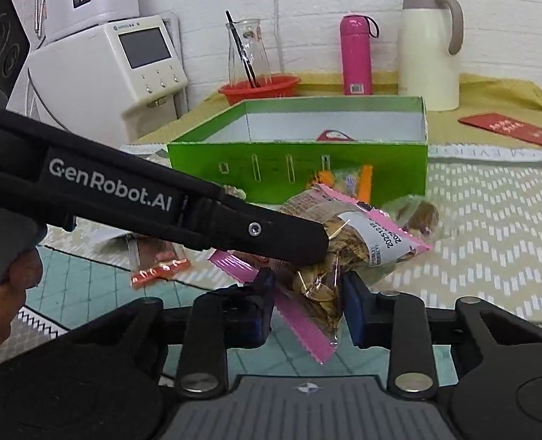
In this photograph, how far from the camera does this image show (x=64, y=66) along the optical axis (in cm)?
80.4

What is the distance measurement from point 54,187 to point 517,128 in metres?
0.646

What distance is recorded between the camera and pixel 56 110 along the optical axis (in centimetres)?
89.5

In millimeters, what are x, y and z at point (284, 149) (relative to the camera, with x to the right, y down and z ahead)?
(12, -67, 344)

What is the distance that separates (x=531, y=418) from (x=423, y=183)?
0.295 m

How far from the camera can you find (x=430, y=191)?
0.360m

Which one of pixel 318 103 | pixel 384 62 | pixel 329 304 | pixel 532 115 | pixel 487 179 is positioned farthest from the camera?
pixel 384 62

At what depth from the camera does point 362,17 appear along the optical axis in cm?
66.3

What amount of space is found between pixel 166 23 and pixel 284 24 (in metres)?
0.349

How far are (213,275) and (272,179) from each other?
123 millimetres

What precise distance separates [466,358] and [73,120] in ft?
3.441

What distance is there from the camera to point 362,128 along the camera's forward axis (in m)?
0.508

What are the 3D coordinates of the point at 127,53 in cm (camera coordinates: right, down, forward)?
(-35.0, -38.3, 75.8)

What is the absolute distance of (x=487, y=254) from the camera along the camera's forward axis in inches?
9.99

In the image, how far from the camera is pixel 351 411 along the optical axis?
0.169ft

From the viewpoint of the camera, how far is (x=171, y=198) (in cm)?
9.0

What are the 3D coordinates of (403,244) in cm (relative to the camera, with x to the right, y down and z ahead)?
(5.8, 1.2, 15.4)

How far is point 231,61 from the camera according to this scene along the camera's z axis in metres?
0.732

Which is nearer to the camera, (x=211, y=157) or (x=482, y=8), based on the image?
(x=211, y=157)

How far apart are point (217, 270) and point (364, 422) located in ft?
0.837

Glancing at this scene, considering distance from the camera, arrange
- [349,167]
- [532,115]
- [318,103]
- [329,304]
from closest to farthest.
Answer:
[329,304]
[349,167]
[318,103]
[532,115]

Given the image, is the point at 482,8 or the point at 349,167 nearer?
the point at 349,167
